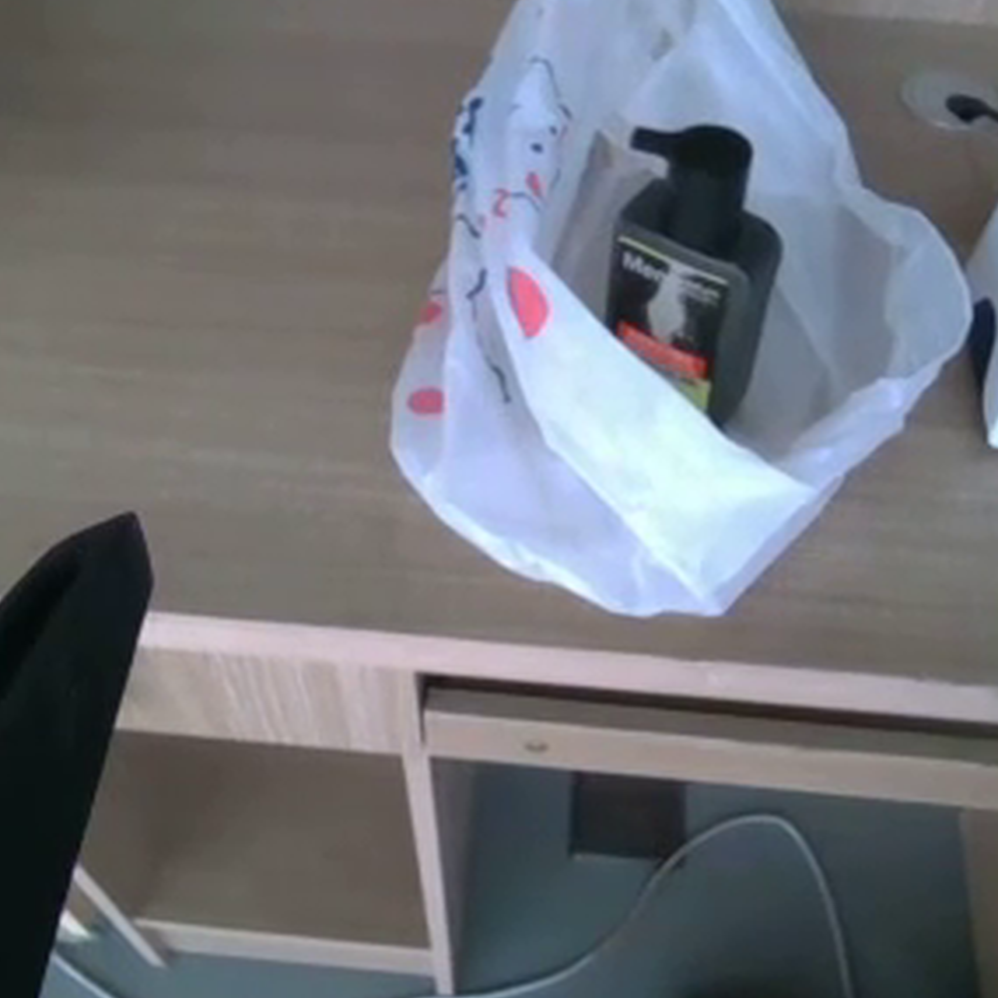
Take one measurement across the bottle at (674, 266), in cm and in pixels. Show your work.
True span ~ 6.3 cm
Edge pixels: (615, 255), (773, 286)
Span in pixels = sqrt((773 - 615)**2 + (286 - 255)**2) = 161 px
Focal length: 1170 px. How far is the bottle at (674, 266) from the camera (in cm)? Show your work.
Distance = focal length * true span / span in pixels = 1170 * 6.3 / 161 = 45.8 cm
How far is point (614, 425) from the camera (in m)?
0.418
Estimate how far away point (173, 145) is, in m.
0.630
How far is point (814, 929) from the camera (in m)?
1.086
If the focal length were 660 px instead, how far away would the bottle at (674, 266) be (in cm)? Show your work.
Distance = focal length * true span / span in pixels = 660 * 6.3 / 161 = 25.8 cm
